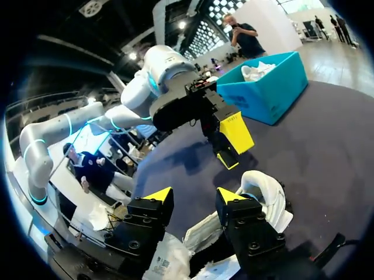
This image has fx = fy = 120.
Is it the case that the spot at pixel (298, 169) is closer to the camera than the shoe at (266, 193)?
no
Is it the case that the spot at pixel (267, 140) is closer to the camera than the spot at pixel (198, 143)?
yes
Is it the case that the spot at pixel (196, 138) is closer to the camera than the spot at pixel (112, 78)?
yes
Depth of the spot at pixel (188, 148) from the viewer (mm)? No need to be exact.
about 520 mm
